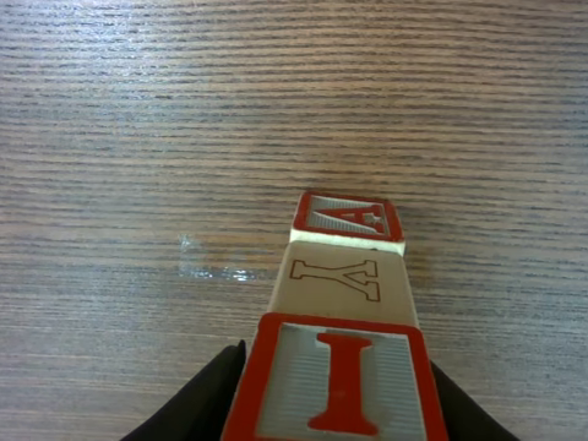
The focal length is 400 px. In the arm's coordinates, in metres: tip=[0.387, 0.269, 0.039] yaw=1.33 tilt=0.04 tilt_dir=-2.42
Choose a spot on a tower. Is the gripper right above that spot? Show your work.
Tower: pixel (333, 282)
Going straight down, the gripper lands at: (327, 263)
Offset right in the image ≈ 0.003 m
Offset up in the image ≈ 0.022 m, ignoring height (the point only appears below the landing spot because of the viewpoint)
Image right, in the arm's axes = (cos(yaw), sin(yaw)) = (cos(1.33), sin(1.33)) = (0.238, 0.971)
Image up, in the arm's axes = (-sin(yaw), cos(yaw)) = (-0.971, 0.238)
Move = offset right × image right + offset up × image up = 0.003 × (0.238, 0.971) + 0.022 × (-0.971, 0.238) = (-0.021, 0.008) m
Target = tip + move = (0.387, 0.269) + (-0.021, 0.008) = (0.366, 0.277) m
Distance to move = √((-0.021)² + 0.008²) = 0.022 m
Lined up (within 0.02 m)? 0.022 ≥ 0.02, so no
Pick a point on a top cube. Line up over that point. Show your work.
Top cube: pixel (346, 374)
Going straight down, the gripper lands at: (327, 263)
Offset right in the image ≈ 0.006 m
Offset up in the image ≈ 0.019 m, ignoring height (the point only appears below the landing spot because of the viewpoint)
Image right, in the arm's axes = (cos(yaw), sin(yaw)) = (cos(1.33), sin(1.33)) = (0.238, 0.971)
Image up, in the arm's axes = (-sin(yaw), cos(yaw)) = (-0.971, 0.238)
Move = offset right × image right + offset up × image up = 0.006 × (0.238, 0.971) + 0.019 × (-0.971, 0.238) = (-0.017, 0.010) m
Target = tip + move = (0.387, 0.269) + (-0.017, 0.010) = (0.370, 0.279) m
Distance to move = √((-0.017)² + 0.010²) = 0.01972 m
Lined up before the move (within 0.02 m)? 0.01972 < 0.02, so yes
